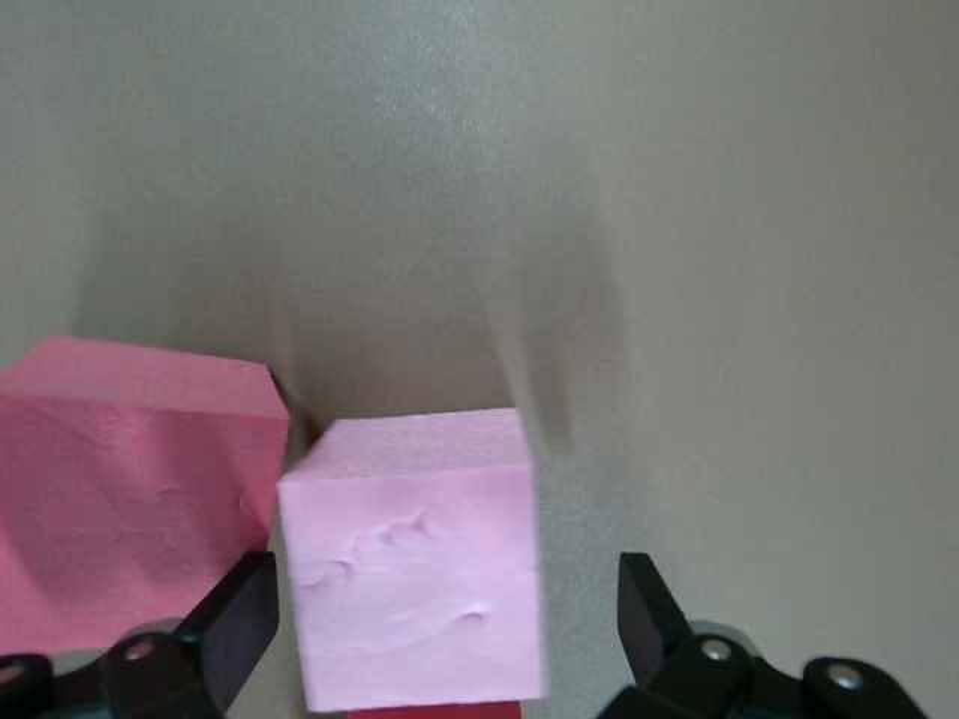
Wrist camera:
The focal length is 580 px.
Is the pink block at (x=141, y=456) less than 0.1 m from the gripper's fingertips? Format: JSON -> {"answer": true}
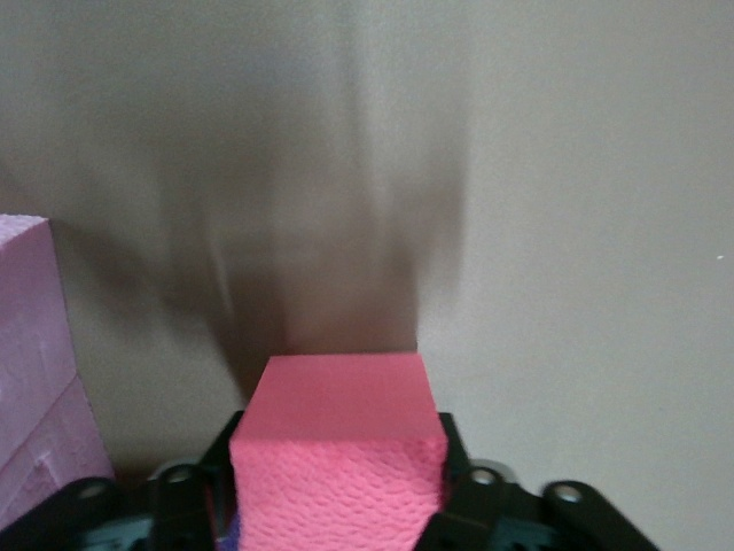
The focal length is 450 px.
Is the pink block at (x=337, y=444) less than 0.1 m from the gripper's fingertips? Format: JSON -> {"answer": true}
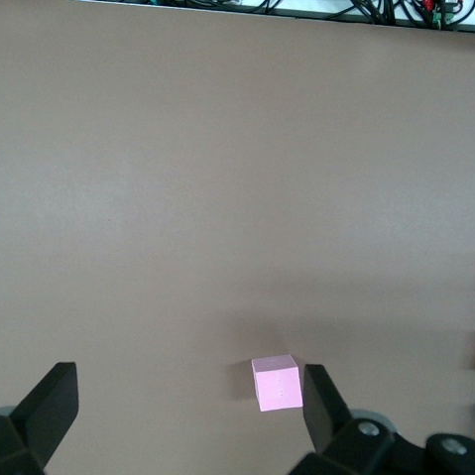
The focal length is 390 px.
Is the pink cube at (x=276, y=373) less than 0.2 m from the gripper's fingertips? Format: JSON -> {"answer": false}
